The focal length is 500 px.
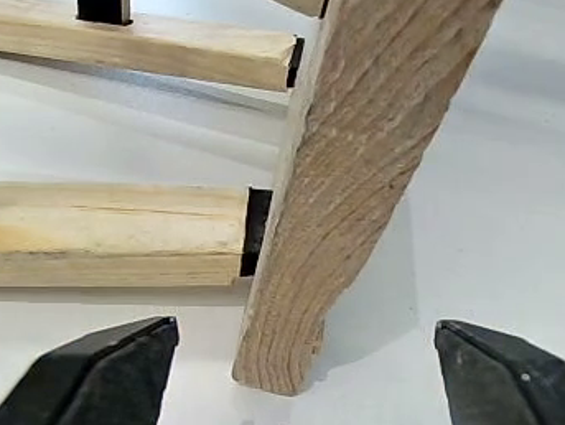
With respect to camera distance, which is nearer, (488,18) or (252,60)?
(488,18)

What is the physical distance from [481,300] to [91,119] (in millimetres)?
211

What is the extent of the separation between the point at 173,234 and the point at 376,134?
0.299ft

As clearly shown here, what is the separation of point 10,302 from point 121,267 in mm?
45

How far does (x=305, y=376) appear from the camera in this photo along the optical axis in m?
0.17

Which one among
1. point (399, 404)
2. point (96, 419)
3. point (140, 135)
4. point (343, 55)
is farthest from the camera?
point (140, 135)

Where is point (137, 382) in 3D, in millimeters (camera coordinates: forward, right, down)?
(83, -25, 29)

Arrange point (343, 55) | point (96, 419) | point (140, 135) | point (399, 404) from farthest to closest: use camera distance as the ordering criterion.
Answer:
point (140, 135)
point (399, 404)
point (343, 55)
point (96, 419)

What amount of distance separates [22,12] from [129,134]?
8.4 centimetres

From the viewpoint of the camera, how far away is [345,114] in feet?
0.32

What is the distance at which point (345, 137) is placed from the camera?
101 millimetres

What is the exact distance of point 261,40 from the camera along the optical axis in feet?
0.93

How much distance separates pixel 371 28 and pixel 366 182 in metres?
0.03

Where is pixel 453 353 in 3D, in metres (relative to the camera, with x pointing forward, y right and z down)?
(0.088, 0.032, 0.026)

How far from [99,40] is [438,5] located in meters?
0.24

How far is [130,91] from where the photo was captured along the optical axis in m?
0.30

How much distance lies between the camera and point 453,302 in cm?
20.0

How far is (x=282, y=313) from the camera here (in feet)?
0.44

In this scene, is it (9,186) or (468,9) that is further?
(9,186)

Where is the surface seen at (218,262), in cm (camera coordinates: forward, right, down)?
(16.7, -2.1, 1.7)

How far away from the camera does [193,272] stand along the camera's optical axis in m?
0.17

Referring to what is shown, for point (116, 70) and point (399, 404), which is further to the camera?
point (116, 70)

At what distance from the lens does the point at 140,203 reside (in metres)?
0.18
